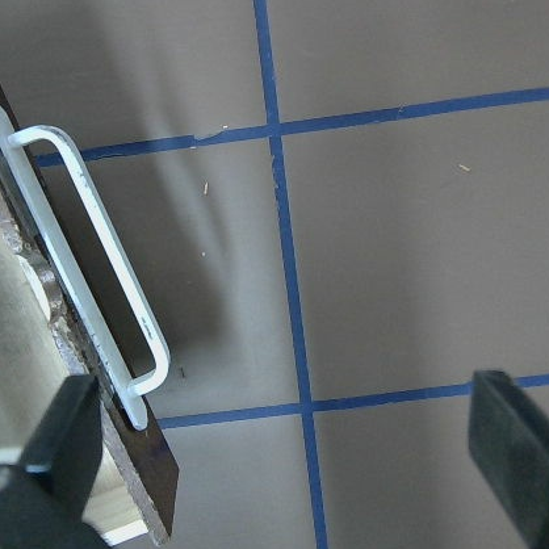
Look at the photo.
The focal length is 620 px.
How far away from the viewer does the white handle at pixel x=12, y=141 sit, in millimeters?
It's roughly 330 mm from the lens.
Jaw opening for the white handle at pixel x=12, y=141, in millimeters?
roughly 36 mm
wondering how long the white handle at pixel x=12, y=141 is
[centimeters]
16.2 cm end to end.
